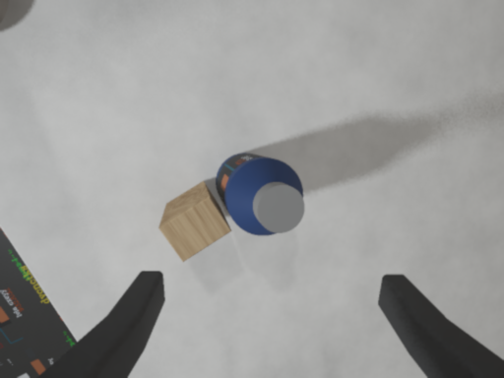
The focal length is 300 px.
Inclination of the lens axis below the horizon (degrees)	75
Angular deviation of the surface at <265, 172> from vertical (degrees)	33
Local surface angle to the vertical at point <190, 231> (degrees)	90
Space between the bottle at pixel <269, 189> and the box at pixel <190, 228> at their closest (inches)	0.2
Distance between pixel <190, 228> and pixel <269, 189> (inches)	2.7
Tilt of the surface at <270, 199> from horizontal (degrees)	0
